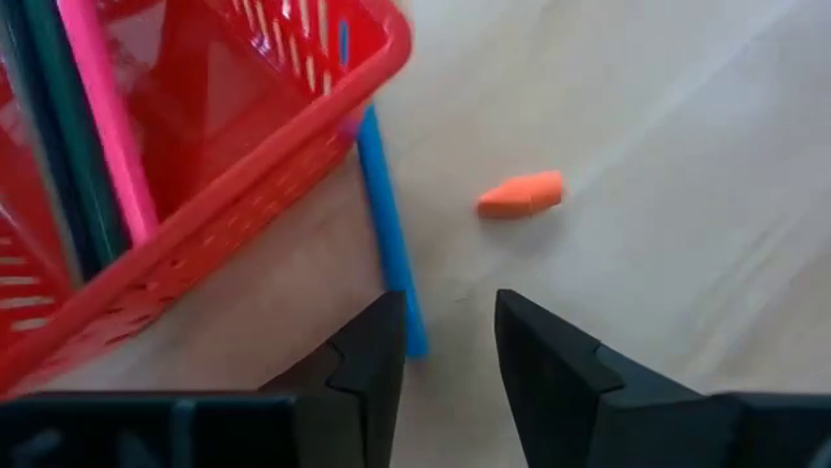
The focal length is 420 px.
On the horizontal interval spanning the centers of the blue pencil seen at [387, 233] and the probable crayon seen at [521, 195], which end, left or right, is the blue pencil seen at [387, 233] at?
left
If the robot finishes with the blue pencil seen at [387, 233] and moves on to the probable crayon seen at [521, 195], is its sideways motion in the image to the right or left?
right
